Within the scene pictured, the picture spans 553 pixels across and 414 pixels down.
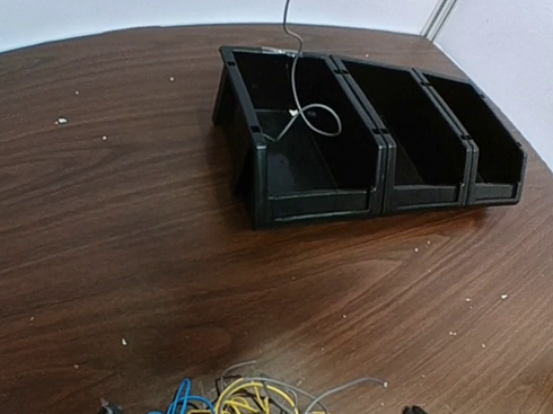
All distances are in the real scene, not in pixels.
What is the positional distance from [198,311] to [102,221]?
4.31 inches

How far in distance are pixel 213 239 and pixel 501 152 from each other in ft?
1.262

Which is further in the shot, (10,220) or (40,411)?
(10,220)

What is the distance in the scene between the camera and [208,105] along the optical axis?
40.6cm

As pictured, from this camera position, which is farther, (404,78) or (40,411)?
(404,78)

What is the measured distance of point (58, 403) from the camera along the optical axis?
197 mm

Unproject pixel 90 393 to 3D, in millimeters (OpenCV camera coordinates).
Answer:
(-123, 122, 209)

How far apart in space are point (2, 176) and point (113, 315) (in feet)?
0.570

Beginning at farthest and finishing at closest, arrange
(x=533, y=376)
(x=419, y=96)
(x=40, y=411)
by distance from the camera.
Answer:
(x=419, y=96)
(x=533, y=376)
(x=40, y=411)

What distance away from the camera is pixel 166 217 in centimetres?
30.8

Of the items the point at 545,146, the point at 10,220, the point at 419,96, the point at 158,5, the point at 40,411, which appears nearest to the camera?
the point at 40,411

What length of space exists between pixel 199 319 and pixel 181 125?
205 millimetres

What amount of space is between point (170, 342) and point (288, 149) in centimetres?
23.0

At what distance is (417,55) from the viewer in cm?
67.6

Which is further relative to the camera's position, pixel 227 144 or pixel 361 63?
pixel 361 63

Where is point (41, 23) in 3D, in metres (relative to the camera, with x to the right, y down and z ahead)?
(-0.317, -0.259, 0.412)

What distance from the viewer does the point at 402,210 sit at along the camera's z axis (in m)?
0.346

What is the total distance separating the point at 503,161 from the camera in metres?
0.438

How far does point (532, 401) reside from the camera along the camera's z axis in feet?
0.957

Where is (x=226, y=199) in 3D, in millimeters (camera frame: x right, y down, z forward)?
(-45, -7, 336)

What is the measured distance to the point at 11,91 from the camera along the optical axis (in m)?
0.346

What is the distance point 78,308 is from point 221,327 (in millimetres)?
107

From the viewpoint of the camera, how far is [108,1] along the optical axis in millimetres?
444
